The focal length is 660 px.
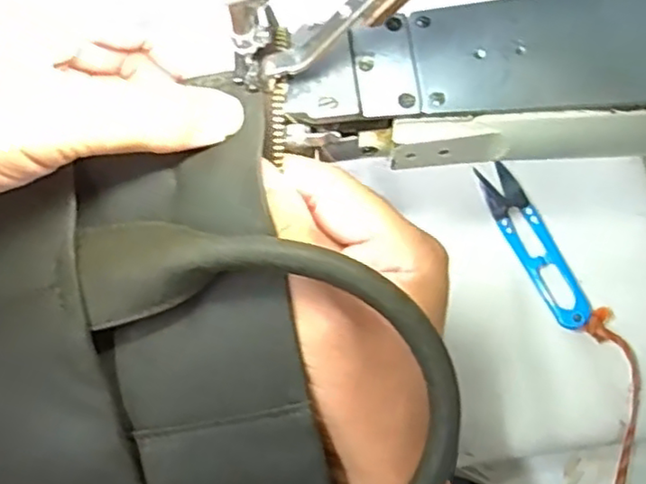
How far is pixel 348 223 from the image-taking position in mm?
232

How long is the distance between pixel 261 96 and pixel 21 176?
0.081 m

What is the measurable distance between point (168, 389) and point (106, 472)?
35 mm

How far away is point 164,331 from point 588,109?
16.8 cm

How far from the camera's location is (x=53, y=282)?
22.0 cm

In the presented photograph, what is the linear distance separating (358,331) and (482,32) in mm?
120

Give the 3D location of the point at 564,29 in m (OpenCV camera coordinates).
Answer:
(0.090, -0.079, 0.237)

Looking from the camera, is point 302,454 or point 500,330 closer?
point 302,454

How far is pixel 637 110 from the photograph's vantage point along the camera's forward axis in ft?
0.761

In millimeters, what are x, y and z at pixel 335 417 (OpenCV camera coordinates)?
(5, 59, 219)

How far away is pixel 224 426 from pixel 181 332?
0.113 ft

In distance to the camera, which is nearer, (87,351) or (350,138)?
(87,351)

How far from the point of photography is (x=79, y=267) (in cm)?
21.8

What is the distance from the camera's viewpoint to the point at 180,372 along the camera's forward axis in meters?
0.222

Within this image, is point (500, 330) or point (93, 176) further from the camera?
point (500, 330)

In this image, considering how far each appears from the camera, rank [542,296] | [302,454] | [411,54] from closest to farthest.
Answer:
[302,454] → [411,54] → [542,296]

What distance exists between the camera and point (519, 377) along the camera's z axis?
0.334 m

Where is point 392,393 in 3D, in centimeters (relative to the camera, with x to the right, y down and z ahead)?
(2.4, 5.1, 22.0)

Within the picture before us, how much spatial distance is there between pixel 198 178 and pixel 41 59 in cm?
5.9

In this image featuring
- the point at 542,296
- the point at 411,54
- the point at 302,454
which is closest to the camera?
the point at 302,454

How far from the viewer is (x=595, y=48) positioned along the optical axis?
0.234 meters

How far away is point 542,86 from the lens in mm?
231

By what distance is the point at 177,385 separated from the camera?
0.729ft
